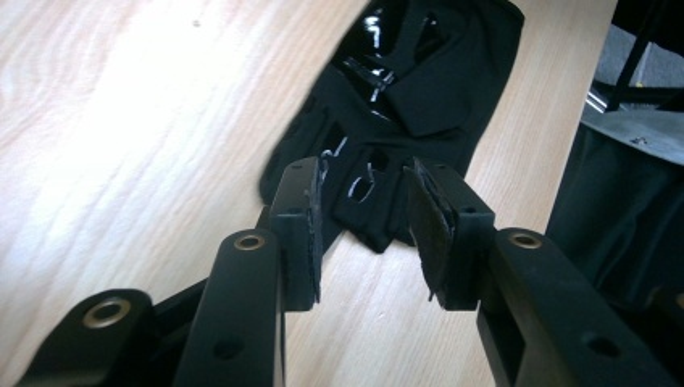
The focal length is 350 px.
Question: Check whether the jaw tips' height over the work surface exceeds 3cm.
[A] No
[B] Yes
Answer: [B] Yes

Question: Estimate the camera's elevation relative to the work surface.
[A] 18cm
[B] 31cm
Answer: [A] 18cm

